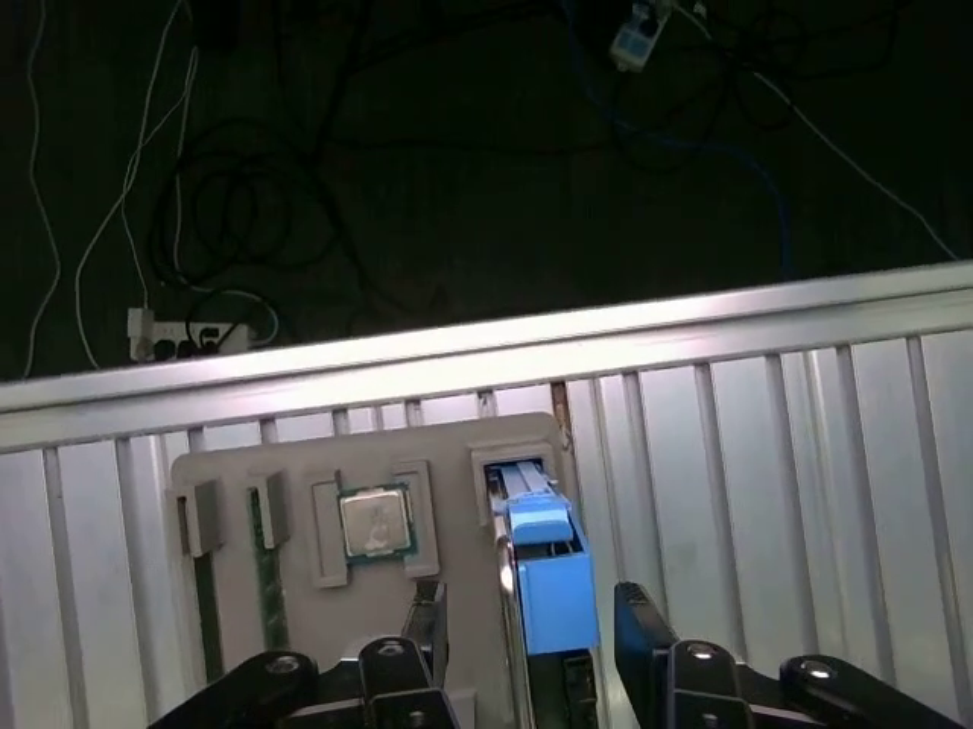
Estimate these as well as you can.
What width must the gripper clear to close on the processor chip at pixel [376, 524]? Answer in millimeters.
It measures about 34 millimetres.
